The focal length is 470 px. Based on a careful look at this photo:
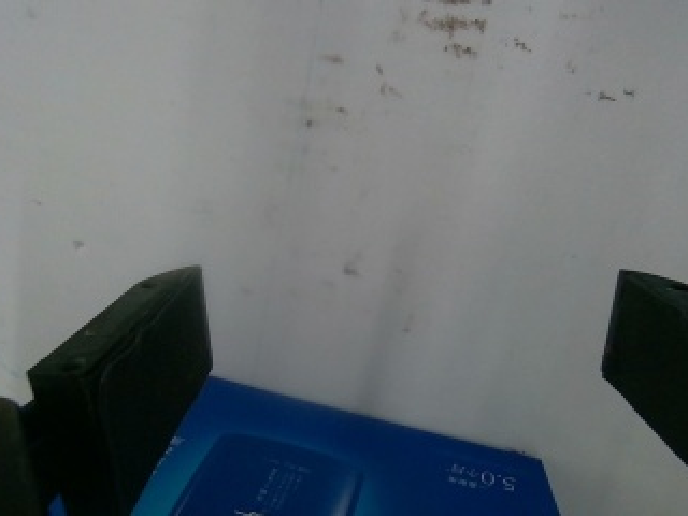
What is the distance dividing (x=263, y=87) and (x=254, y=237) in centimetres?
7.6

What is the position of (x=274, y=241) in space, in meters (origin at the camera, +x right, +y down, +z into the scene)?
(-0.036, -0.008, 0.246)

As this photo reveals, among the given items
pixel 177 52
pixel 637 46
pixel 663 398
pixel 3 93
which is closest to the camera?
pixel 663 398

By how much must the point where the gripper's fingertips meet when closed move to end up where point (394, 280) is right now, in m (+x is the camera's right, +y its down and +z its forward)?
(0.013, 0.004, 0.126)

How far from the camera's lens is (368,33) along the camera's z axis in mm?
217

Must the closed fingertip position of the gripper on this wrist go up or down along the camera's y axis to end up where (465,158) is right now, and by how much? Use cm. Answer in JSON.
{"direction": "up", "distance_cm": 5.5}

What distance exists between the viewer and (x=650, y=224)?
0.697ft

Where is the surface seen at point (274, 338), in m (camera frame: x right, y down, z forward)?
(-0.038, 0.044, 0.257)

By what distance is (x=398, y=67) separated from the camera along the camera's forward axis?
0.714ft

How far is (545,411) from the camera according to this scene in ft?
0.79

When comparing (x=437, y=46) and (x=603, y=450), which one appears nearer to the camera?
(x=437, y=46)

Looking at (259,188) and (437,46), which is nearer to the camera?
(437,46)

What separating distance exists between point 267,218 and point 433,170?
8.8cm

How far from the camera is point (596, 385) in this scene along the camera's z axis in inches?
9.16

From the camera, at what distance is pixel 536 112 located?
8.31 inches

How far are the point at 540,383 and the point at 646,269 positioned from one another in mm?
76

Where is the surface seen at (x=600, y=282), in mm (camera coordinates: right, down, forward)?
(125, 12, 221)

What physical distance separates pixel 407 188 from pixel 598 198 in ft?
0.29

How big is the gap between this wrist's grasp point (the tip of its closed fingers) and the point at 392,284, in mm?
127

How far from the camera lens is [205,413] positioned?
0.23m

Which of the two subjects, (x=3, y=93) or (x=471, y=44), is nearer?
(x=471, y=44)

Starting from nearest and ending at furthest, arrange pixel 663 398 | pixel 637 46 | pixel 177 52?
pixel 663 398
pixel 637 46
pixel 177 52

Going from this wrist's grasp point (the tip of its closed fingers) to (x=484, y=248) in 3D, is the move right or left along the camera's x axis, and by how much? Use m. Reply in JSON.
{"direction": "right", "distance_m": 0.056}

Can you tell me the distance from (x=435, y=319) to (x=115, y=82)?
20.5cm

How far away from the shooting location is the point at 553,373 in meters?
0.23

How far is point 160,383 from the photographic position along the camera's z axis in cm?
7.5

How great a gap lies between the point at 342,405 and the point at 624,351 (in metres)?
0.19
